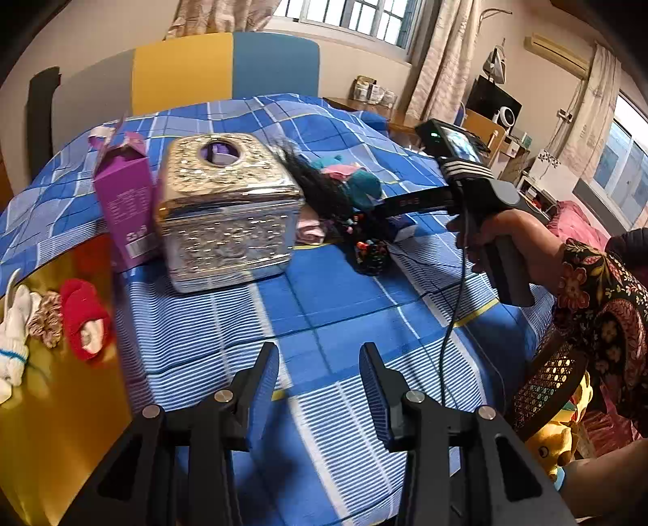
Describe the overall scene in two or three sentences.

A bed with blue plaid bedding holds an assortment of items, including a shiny embossed box, a purple carton and a pile of hair accessories. Black gripper jaws reach in from the bottom, and on the right a person in a dark floral sleeve holds a black handheld device with a screen. Windows with pale curtains are in the background.

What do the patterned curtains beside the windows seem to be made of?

They seem to be made of woven fabric.

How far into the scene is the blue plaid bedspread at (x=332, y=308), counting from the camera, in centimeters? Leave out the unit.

24.0

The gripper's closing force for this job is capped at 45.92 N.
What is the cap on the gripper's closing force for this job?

45.92 N

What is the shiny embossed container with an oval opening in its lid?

A tissue box cover

